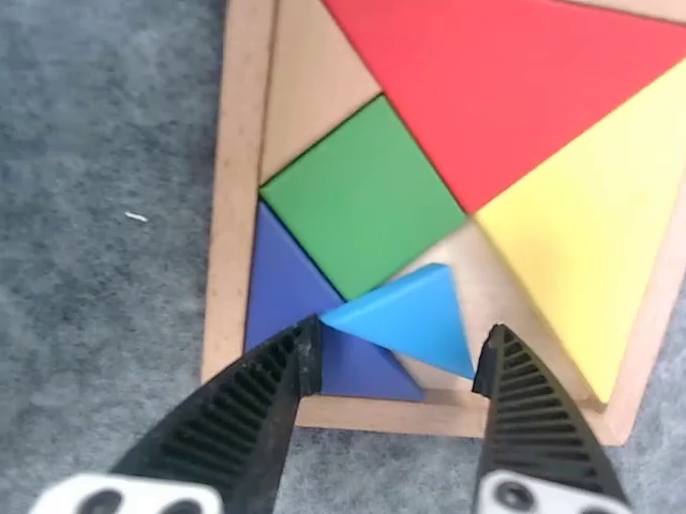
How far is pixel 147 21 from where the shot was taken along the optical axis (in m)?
0.107

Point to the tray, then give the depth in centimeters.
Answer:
(241, 161), 10.8 centimeters

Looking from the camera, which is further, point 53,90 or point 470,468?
point 470,468

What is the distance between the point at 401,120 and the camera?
0.368 ft

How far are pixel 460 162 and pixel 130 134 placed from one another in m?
0.077

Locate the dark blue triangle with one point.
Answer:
(281,301)

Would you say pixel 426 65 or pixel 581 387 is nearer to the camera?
pixel 426 65

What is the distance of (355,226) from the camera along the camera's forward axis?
0.116m

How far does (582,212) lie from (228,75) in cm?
9.0

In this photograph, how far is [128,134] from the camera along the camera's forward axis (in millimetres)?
112

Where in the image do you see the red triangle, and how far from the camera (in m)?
(515, 87), 0.113 m

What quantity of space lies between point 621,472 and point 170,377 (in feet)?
0.460

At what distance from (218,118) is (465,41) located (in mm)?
59

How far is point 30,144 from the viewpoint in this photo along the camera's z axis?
110 mm

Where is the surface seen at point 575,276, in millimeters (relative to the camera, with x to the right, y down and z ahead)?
(57, 5, 125)

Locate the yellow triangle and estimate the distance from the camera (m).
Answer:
[595, 246], 0.124 m

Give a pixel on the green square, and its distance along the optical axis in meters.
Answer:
[359,197], 0.114 meters

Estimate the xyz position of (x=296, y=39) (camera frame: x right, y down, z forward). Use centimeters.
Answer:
(-1.2, -4.7, 10.5)

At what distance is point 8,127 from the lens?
0.109m

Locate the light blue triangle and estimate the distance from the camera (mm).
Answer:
(413,322), 121 mm

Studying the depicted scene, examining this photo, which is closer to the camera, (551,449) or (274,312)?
(551,449)

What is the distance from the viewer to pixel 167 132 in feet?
0.369

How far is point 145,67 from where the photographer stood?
0.109 meters
